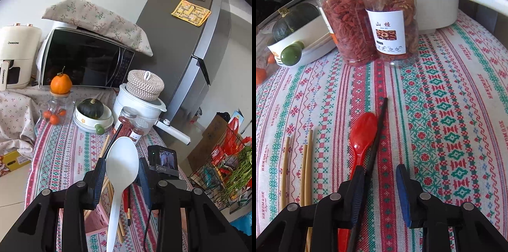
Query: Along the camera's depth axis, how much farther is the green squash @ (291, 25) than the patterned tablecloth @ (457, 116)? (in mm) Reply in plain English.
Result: 23 mm.
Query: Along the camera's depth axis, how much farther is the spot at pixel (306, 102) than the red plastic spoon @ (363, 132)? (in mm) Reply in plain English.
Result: 40 mm.
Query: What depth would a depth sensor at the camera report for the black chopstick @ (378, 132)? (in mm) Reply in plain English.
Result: 141 mm or so.
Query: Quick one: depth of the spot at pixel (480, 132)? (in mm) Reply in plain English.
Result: It's about 122 mm away.
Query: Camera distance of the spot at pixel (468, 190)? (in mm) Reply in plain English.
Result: 101 mm or so.
